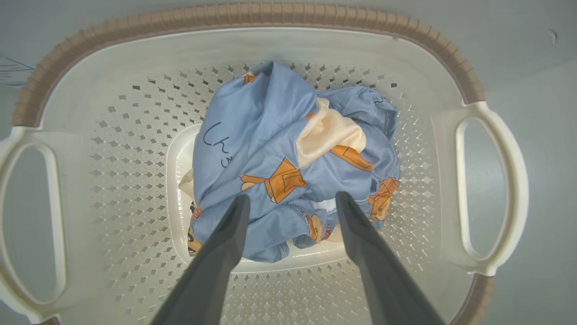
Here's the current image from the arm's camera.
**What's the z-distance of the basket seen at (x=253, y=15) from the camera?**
It's about 13.3 cm away.

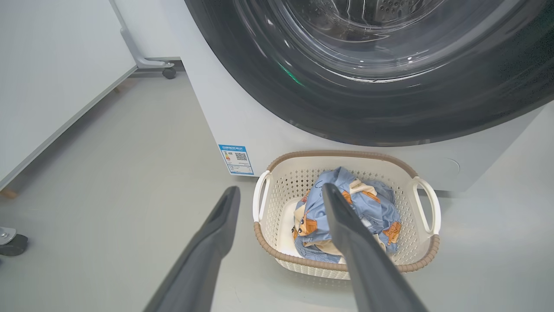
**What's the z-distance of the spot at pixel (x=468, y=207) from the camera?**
It's about 47.6 cm away.

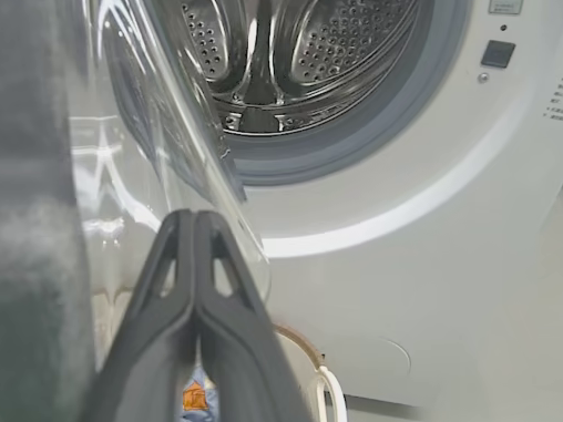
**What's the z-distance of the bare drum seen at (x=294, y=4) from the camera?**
It's about 74.0 cm away.

